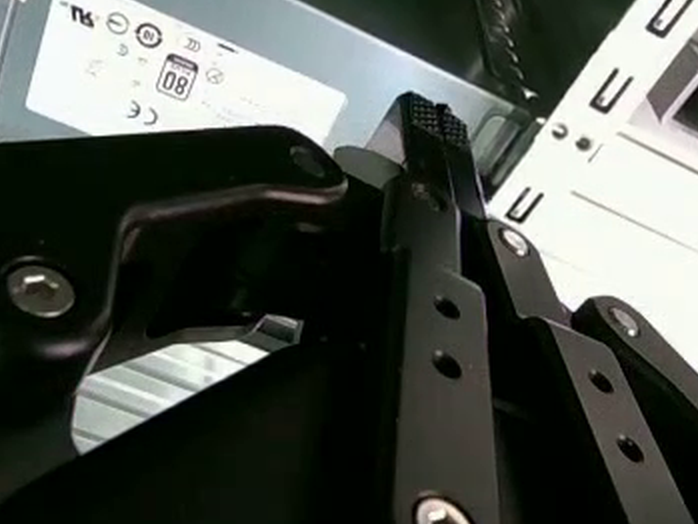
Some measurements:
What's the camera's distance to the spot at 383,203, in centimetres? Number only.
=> 11.8
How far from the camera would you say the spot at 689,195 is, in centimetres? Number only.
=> 40.5
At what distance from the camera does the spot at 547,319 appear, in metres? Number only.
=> 0.112
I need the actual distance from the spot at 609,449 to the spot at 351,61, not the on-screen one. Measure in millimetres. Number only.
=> 139
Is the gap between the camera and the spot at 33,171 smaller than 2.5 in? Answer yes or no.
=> No.
